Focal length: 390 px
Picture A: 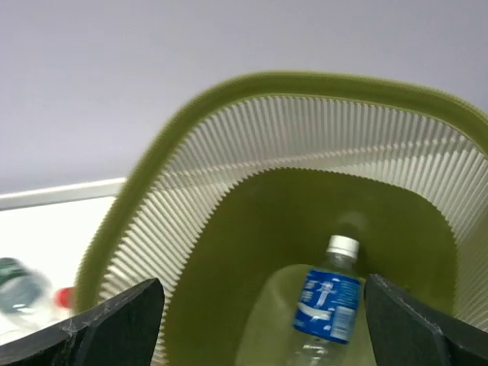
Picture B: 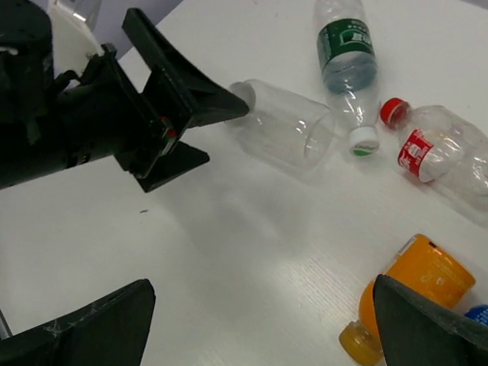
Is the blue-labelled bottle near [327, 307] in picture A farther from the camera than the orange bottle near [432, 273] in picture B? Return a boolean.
true
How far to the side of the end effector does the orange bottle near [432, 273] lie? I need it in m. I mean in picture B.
right: 0.127
